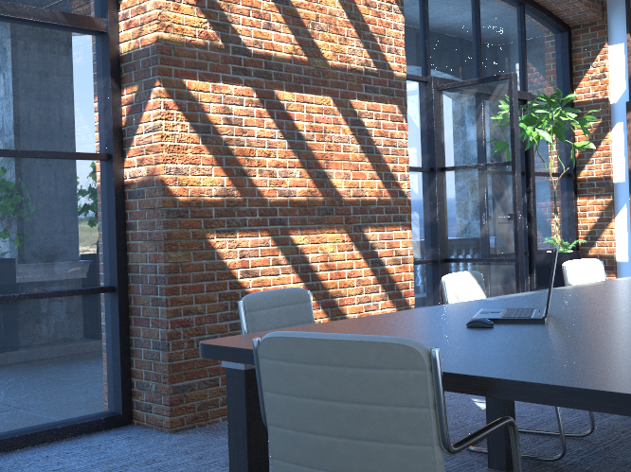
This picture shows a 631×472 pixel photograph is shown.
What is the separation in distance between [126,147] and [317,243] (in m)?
1.53

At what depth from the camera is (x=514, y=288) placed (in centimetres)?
728

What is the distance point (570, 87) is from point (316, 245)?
16.2 ft

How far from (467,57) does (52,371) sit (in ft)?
16.9

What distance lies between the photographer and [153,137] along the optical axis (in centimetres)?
500

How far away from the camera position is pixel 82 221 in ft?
16.8

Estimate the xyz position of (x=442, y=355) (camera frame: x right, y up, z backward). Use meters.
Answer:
(0.37, -0.35, -2.49)

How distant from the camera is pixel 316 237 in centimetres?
593

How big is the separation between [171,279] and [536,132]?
4.56 m

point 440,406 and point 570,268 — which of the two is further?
point 570,268

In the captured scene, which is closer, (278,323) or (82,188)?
(278,323)

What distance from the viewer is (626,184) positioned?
30.4ft

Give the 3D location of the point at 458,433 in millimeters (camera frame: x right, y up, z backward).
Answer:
(806, -1123, -4829)

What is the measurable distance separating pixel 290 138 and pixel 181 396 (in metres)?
1.90

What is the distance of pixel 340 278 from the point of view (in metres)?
6.09

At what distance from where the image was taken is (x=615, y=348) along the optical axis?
2.53 metres

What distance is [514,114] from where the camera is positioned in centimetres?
720

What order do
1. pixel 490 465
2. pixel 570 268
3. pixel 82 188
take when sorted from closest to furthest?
pixel 490 465, pixel 82 188, pixel 570 268

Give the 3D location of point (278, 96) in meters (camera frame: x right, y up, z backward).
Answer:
(-0.25, 0.95, -5.67)

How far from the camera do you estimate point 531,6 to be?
8958 millimetres

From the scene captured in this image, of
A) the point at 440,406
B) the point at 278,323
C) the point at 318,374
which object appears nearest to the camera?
the point at 440,406

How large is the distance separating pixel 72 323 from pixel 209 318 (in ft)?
2.74

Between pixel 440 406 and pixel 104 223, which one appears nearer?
pixel 440 406
